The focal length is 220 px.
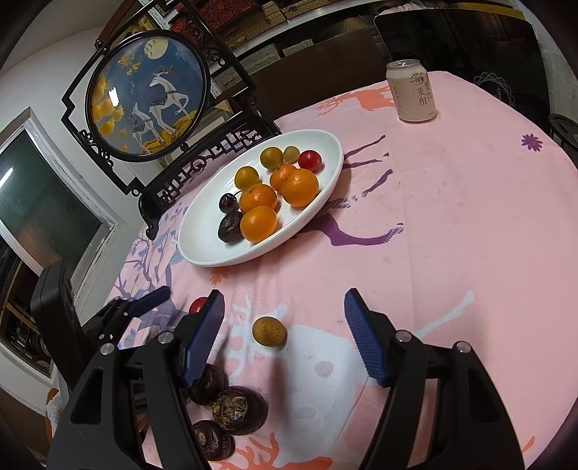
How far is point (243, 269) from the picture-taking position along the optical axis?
0.776 ft

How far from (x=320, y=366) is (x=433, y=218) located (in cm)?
14.7

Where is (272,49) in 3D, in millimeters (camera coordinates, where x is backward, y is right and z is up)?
(-812, -66, 926)

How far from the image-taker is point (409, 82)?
8.14 inches

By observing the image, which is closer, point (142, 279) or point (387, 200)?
point (387, 200)

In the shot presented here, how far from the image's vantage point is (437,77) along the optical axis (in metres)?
0.309

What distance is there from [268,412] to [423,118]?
0.380 m

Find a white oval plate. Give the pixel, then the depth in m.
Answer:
(217, 253), 0.267 m

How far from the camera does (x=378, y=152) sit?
0.247 m

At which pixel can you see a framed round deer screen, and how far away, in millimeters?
(148, 94), 327 millimeters

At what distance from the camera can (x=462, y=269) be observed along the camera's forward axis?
0.120m

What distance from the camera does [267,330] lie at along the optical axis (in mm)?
155

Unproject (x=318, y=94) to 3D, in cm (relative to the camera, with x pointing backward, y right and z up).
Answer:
(-90.5, 15.3, 68.2)

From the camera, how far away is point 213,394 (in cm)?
13.9

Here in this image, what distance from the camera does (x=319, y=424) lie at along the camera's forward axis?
10.6 cm

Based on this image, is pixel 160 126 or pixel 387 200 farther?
pixel 160 126

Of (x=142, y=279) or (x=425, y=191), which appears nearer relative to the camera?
(x=425, y=191)

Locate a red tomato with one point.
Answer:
[198,304]

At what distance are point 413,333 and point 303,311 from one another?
3.46 inches

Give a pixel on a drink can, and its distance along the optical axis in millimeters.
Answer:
(412, 90), 214 millimeters

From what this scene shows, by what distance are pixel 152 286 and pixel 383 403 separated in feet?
1.201

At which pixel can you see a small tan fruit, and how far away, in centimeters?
(269, 330), 15.5 centimeters
